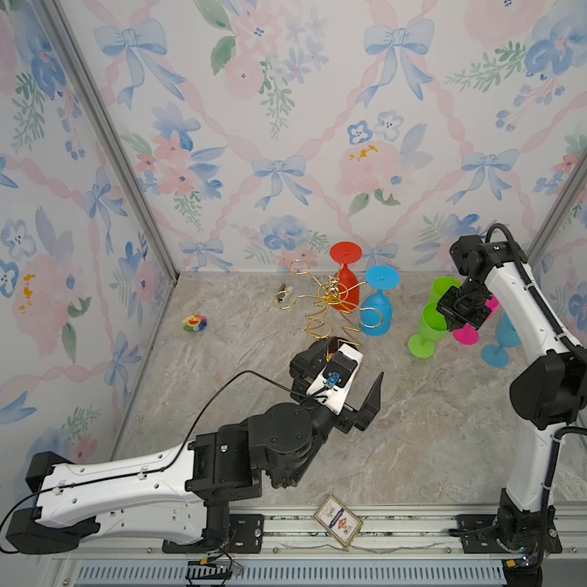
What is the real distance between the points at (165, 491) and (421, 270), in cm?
104.5
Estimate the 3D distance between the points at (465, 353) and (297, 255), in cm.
60.4
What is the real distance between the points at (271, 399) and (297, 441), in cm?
58.7
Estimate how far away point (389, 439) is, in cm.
88.9
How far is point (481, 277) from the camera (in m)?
0.668
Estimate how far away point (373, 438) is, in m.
0.892
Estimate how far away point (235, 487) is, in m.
0.424
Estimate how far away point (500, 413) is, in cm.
93.1
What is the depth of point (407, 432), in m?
0.900
